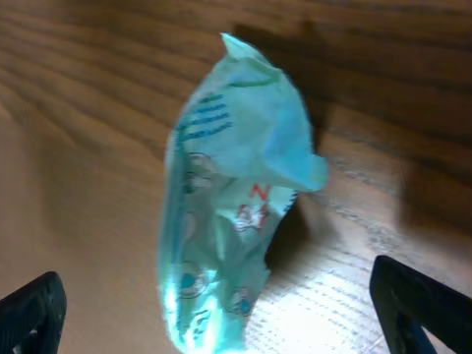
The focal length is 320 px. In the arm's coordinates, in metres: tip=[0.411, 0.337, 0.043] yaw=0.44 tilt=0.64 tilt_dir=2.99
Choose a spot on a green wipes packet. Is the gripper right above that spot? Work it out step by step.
Green wipes packet: pixel (242, 162)
Where the gripper would land: (222, 281)
Error right in the picture: about 0.006 m
Error up in the picture: about 0.038 m
Picture right, in the arm's axes = (cos(yaw), sin(yaw)) = (cos(0.44), sin(0.44)) = (0.905, 0.426)
Picture up, in the arm's axes = (-sin(yaw), cos(yaw)) = (-0.426, 0.905)
Move = error right * picture right + error up * picture up = 0.006 * (0.905, 0.426) + 0.038 * (-0.426, 0.905) = (-0.011, 0.037) m
Goal = tip + move = (0.411, 0.337) + (-0.011, 0.037) = (0.400, 0.374) m
Length of the move = sqrt((-0.011)^2 + 0.037^2) = 0.039 m
Lined up (within 0.02 m)? 0.039 >= 0.02, so no
